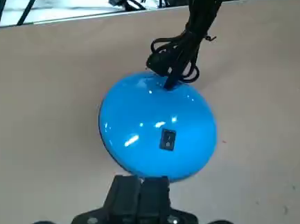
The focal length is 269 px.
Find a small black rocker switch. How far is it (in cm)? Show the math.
Location: (168, 140)
Edge pixels: (166, 149), (169, 129)
Size in pixels = √((169 − 166)² + (149 − 129)²) = 20 px
Actual size ≈ 2.0 cm
Distance from the camera = focal length × actual size / size in pixels = 269 × 2.0 / 20 = 26.9 cm
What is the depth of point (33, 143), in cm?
26.2
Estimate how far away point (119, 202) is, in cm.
11.7
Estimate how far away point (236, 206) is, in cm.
29.0
